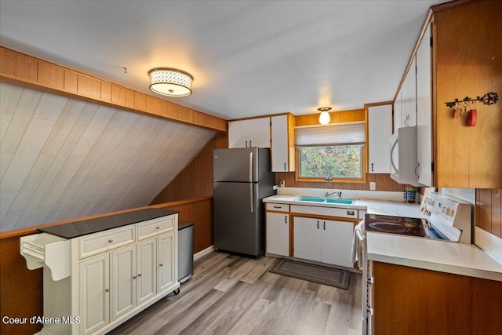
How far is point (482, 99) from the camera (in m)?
1.16
